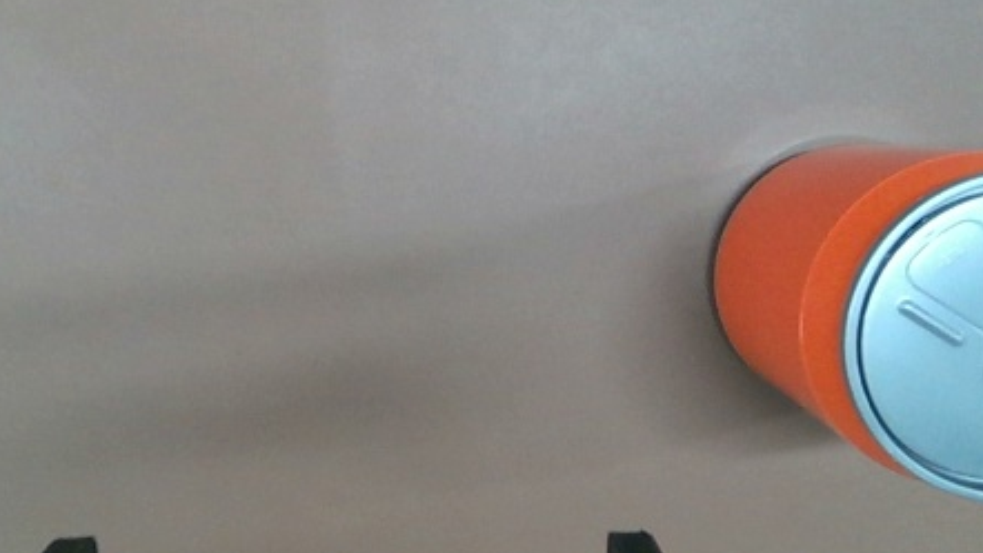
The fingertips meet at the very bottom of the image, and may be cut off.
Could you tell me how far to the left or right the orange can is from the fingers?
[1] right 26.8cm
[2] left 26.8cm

1

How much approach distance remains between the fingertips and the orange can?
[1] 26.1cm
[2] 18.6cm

1

